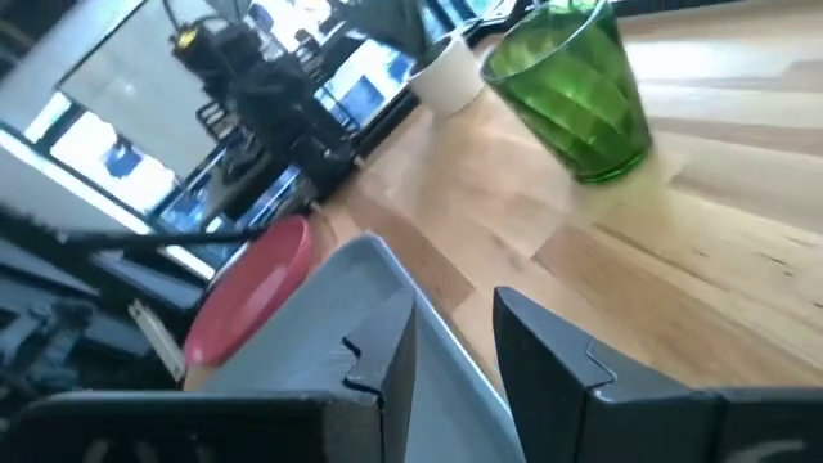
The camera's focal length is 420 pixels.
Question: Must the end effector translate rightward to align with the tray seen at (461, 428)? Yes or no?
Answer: Yes

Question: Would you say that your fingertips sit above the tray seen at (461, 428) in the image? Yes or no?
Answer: Yes

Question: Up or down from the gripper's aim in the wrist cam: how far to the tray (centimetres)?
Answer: down by 14.7

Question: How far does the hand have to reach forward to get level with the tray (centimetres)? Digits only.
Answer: 10.1

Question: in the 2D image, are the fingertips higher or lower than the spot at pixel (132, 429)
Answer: Higher

